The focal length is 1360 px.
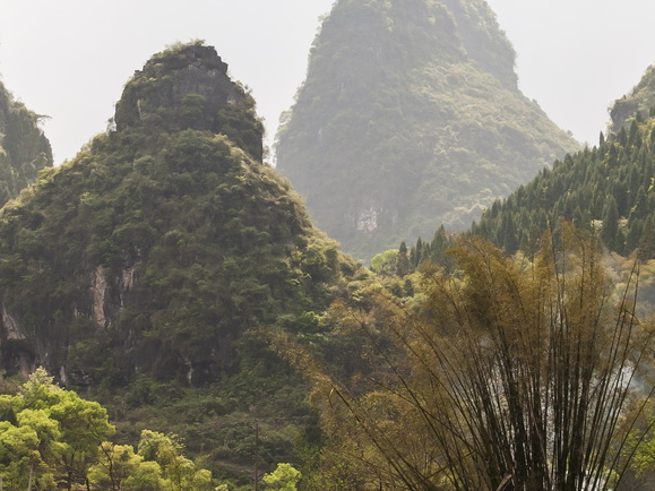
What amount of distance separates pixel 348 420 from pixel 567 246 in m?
12.2

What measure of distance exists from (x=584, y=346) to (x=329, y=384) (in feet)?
25.9

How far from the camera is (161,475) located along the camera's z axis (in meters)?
62.5

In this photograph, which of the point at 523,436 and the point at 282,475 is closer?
the point at 523,436

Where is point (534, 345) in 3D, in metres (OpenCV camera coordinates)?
(5.15, 2.50, 33.45)

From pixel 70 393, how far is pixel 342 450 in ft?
99.0

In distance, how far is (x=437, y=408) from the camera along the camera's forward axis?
35108 mm

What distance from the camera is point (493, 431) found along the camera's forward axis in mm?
33465

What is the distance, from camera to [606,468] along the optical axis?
4720 centimetres

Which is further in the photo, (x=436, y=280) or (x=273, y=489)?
(x=273, y=489)

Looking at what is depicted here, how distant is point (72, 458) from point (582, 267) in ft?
138

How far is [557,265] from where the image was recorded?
120ft

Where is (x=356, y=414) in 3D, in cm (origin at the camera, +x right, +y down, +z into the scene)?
(82, 466, 3730)

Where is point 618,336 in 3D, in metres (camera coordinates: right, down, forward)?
(7.44, 2.33, 34.24)

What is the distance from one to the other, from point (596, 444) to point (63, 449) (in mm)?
39432

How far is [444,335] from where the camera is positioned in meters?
35.4

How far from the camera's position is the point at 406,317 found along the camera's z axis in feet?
119

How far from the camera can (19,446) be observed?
6512 centimetres

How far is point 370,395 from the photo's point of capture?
4243 cm

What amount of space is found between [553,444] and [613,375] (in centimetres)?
373
